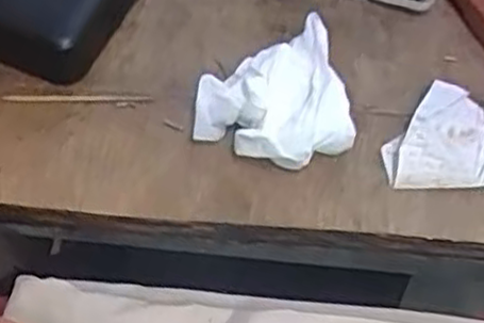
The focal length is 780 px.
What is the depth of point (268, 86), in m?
0.263
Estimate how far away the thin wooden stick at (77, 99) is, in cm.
30.3
